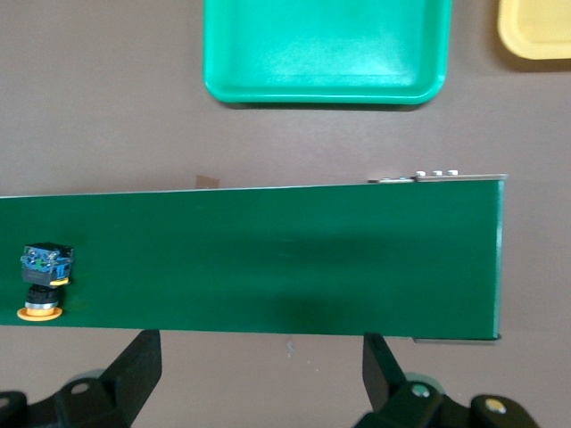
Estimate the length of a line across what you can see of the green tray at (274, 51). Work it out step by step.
Actual size ≈ 25.2 cm
Edge pixels: (203, 52), (446, 52)
Size in the image = 446 - 203 = 243 px
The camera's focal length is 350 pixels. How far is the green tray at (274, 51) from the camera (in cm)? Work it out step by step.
Depth = focal length · actual size / size in the image = 350 · 25.2 / 243 = 36.3 cm
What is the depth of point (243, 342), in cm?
43.4
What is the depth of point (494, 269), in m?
0.32
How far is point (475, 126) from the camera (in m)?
0.36
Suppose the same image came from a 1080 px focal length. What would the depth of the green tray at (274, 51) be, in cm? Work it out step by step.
Depth = focal length · actual size / size in the image = 1080 · 25.2 / 243 = 112.0 cm
